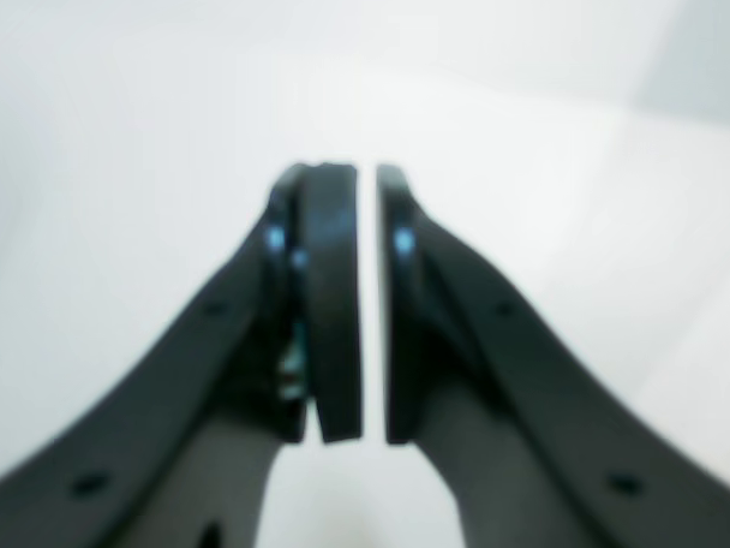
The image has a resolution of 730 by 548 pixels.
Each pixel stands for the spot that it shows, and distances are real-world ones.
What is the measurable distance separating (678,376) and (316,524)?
7.83 inches

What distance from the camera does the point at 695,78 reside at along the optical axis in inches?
12.21

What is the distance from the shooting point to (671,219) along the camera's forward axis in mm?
315

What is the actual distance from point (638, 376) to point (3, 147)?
28.4 centimetres

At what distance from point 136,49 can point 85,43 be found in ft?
0.05

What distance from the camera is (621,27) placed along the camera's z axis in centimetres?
28.7

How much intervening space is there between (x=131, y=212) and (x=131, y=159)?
0.02 meters

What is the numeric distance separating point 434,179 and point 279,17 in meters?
0.09

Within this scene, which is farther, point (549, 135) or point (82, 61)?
point (549, 135)

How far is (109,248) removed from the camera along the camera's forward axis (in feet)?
0.70

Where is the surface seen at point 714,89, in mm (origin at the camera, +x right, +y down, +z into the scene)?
(170, -90, 317)

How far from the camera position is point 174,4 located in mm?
212

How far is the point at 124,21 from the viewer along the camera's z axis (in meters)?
0.21

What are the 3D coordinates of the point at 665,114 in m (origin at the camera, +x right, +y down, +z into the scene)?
(0.140, -0.074, 0.304)

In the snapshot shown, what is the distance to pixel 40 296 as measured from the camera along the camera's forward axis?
205 mm

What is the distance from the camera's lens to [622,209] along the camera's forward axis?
0.989ft

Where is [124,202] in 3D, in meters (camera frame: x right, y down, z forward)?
(-0.078, -0.023, 0.213)

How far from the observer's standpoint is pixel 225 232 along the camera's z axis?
0.23 meters

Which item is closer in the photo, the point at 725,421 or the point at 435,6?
the point at 435,6

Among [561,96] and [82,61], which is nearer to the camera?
[82,61]

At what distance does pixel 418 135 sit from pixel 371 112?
2.2cm
